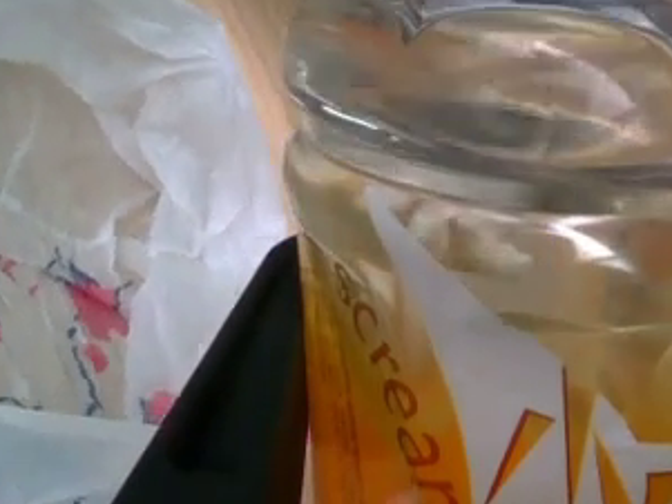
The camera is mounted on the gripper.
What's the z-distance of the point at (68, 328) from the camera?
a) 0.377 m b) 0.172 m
a
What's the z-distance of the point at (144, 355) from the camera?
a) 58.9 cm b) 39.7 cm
b
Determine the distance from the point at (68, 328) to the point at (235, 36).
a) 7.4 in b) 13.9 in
b
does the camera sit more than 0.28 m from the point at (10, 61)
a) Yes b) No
a
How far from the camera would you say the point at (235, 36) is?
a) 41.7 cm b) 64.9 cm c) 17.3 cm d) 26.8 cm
b
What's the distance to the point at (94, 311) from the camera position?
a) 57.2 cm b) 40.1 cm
b
